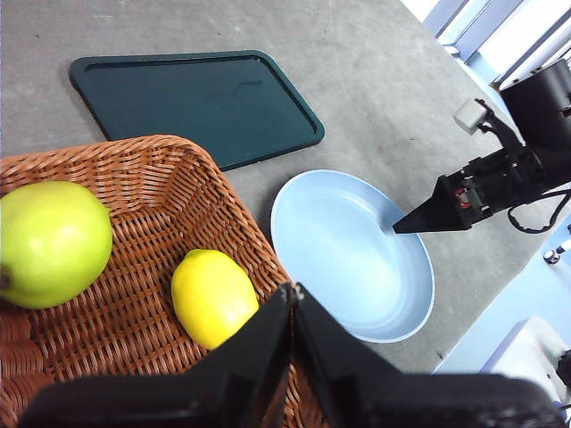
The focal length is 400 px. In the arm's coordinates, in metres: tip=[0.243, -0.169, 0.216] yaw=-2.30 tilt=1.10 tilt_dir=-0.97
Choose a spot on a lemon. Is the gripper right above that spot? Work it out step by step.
Lemon: pixel (215, 297)
Going straight down, the gripper lands: below the image
Gap right in the image ≈ 0.006 m
Gap up in the image ≈ 0.068 m
Image right, in the arm's axes = (cos(yaw), sin(yaw)) = (cos(-2.30), sin(-2.30)) = (-0.666, -0.746)
Image up, in the arm's axes = (-sin(yaw), cos(yaw)) = (0.746, -0.666)
Move = gap right · image right + gap up · image up = 0.006 · (-0.666, -0.746) + 0.068 · (0.746, -0.666) = (0.047, -0.050) m
Goal = tip + move = (0.243, -0.169) + (0.047, -0.050) = (0.290, -0.219) m
Distance to move = √(0.047² + (-0.050)²) = 0.069 m
Lined up (within 0.02 m)? 0.069 ≥ 0.02, so no
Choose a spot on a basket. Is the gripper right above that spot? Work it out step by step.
Basket: pixel (161, 170)
Going straight down, the gripper lands: below the image
Gap right in the image ≈ -0.048 m
Gap up in the image ≈ 0.183 m
Image right, in the arm's axes = (cos(yaw), sin(yaw)) = (cos(-2.30), sin(-2.30)) = (-0.666, -0.746)
Image up, in the arm's axes = (-sin(yaw), cos(yaw)) = (0.746, -0.666)
Move = gap right · image right + gap up · image up = -0.048 · (-0.666, -0.746) + 0.183 · (0.746, -0.666) = (0.168, -0.086) m
Goal = tip + move = (0.243, -0.169) + (0.168, -0.086) = (0.411, -0.255) m
Distance to move = √(0.168² + (-0.086)²) = 0.189 m
Lined up (within 0.02 m)? 0.189 ≥ 0.02, so no
